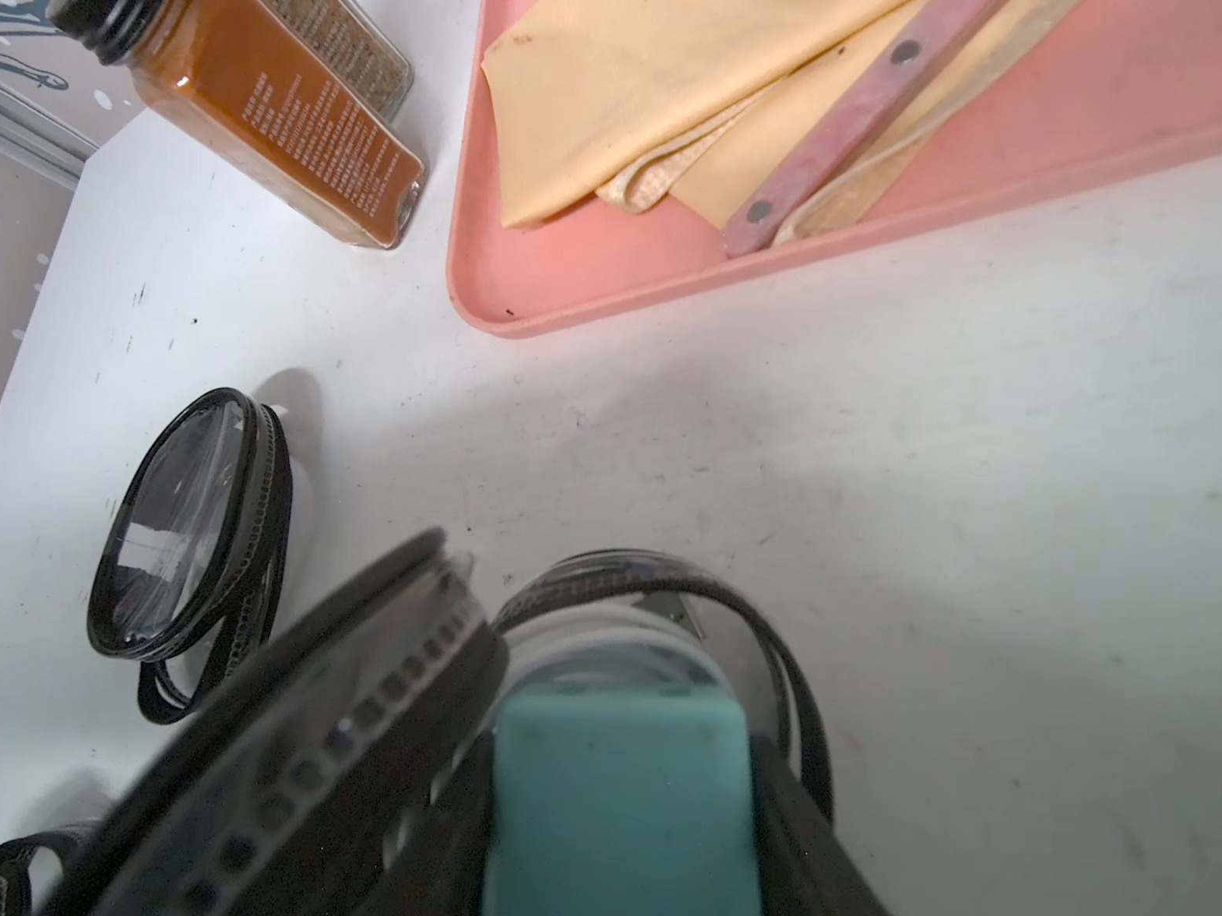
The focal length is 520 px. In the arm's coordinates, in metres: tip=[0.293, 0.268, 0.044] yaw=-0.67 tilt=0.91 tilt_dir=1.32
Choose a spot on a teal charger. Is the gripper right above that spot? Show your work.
Teal charger: pixel (619, 834)
Where the gripper would land: (624, 760)
Gap right in the image: about 0.009 m
Gap up in the image: about -0.006 m
Image right, in the arm's axes = (cos(yaw), sin(yaw)) = (cos(-0.67), sin(-0.67)) = (0.784, -0.621)
Image up, in the arm's axes = (-sin(yaw), cos(yaw)) = (0.621, 0.784)
Move = gap right * image right + gap up * image up = 0.009 * (0.784, -0.621) + (-0.006) * (0.621, 0.784) = (0.003, -0.010) m
Target = tip + move = (0.293, 0.268) + (0.003, -0.010) = (0.296, 0.258) m
Distance to move = sqrt(0.003^2 + (-0.010)^2) = 0.010 m
Lined up (within 0.02 m)? 0.010 < 0.02, so yes
